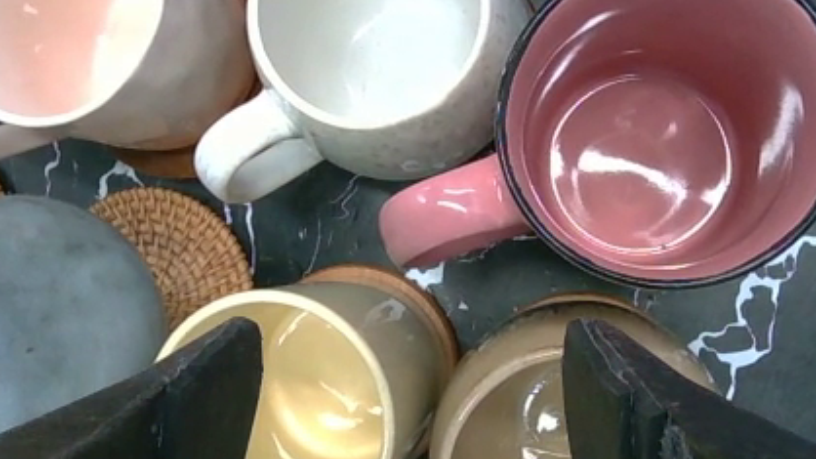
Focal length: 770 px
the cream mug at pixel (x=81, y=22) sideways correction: 136 mm left.
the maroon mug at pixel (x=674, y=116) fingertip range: 191 mm.
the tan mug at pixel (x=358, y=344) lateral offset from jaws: 19 mm left.
